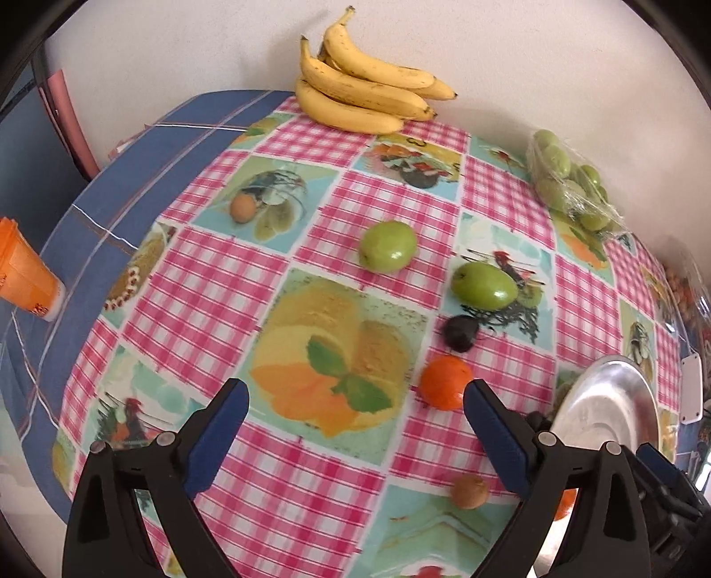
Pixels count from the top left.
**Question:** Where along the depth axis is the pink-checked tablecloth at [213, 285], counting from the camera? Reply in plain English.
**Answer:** 20.2 cm.

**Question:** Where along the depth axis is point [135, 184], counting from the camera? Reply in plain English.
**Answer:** 25.8 cm.

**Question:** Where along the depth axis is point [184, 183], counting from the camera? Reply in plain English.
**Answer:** 25.5 cm.

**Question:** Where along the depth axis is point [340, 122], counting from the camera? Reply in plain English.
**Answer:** 29.1 cm.

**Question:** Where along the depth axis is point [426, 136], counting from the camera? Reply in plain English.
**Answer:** 31.8 cm.

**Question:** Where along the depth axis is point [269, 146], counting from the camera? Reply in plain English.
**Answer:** 28.2 cm.

